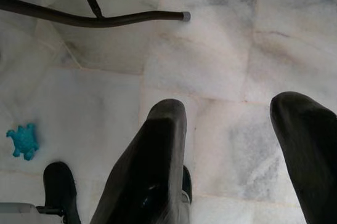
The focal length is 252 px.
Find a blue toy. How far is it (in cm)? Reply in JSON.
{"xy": [23, 140], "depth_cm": 62.6}
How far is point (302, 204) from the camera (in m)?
0.079
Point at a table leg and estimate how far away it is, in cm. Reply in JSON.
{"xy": [92, 20], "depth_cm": 51.9}
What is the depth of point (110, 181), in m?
0.065
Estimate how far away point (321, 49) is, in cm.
70.0
